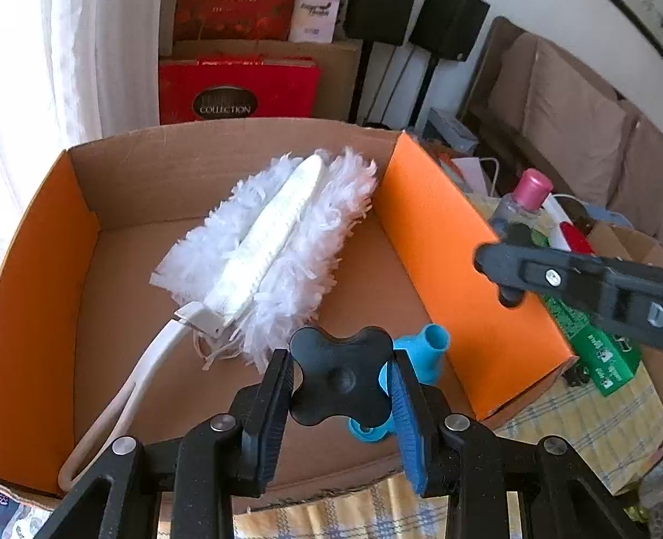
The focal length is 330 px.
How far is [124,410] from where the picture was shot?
14.5cm

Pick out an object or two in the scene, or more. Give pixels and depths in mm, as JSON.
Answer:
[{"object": "small bright blue plastic bottle", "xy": [423, 355], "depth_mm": 160}, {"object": "long white plastic handle", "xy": [277, 246], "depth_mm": 218}]

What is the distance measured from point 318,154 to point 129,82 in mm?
303

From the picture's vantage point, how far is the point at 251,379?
0.660 feet

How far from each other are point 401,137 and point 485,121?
2.693 ft

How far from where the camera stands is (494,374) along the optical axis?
18.9 centimetres

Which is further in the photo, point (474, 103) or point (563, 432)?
point (474, 103)

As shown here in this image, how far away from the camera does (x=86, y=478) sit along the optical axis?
51mm

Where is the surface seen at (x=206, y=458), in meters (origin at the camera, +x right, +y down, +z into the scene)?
(-0.029, 0.043, 0.063)

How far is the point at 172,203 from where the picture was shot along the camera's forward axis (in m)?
0.273

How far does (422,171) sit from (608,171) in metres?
1.164

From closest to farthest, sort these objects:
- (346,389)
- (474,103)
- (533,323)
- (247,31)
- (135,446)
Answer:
(135,446) < (346,389) < (533,323) < (247,31) < (474,103)

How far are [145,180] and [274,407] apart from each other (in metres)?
0.246

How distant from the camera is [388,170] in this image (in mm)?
301

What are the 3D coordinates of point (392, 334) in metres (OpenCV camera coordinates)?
(0.045, 0.049, 0.244)

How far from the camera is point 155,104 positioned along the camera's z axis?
0.402m

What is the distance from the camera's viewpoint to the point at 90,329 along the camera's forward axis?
0.641 ft

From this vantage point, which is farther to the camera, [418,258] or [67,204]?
[418,258]
